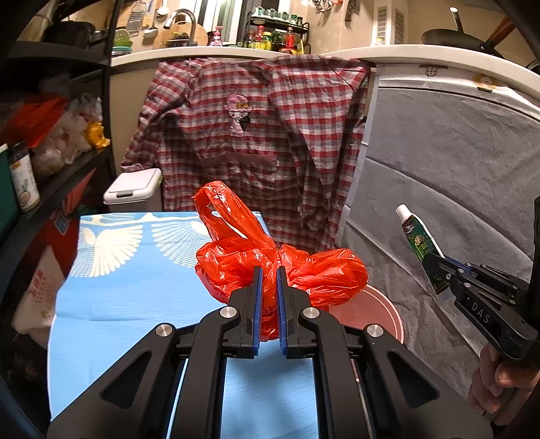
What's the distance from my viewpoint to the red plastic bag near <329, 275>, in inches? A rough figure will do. about 5 in
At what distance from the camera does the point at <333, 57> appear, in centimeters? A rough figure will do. about 44 cm
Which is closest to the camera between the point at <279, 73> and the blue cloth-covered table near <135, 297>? the blue cloth-covered table near <135, 297>
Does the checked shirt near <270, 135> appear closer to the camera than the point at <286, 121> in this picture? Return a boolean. false
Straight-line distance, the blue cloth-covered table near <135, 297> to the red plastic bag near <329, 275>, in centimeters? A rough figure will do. about 34 cm
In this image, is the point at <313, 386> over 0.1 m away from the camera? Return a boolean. true
